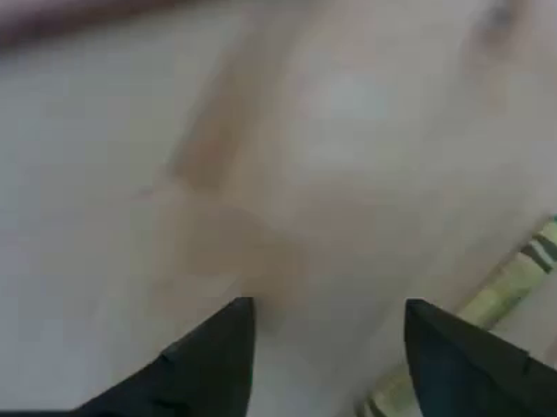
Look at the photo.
Operator: If the jaws kept going straight ahead, would they pass within 3.1 centimetres of the green crayon at (500,294)?
Robot: no
